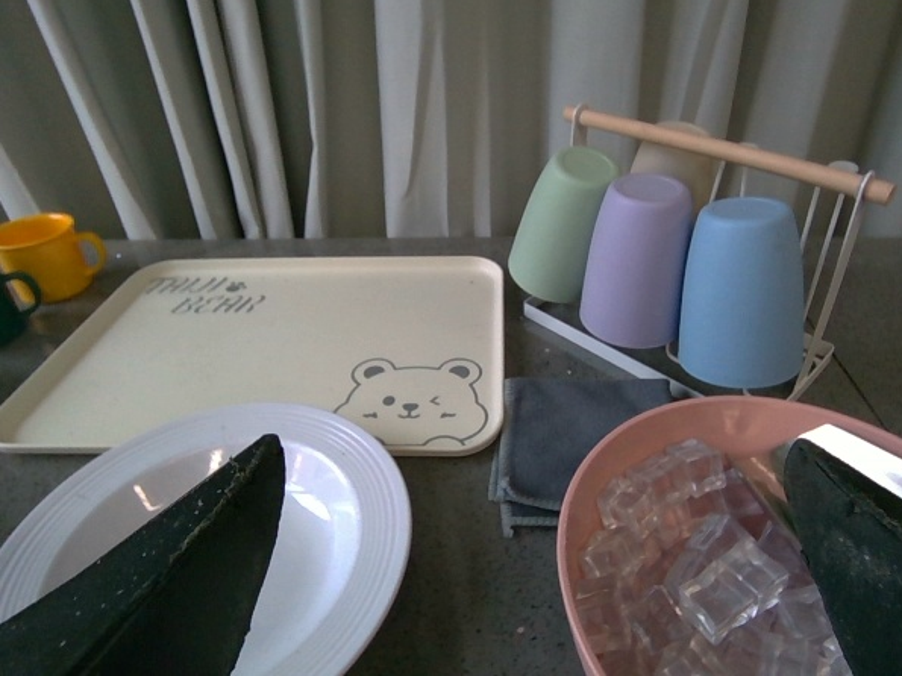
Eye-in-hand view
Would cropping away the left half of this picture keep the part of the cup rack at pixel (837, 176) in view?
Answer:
yes
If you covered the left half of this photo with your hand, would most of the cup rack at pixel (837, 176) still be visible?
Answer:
yes
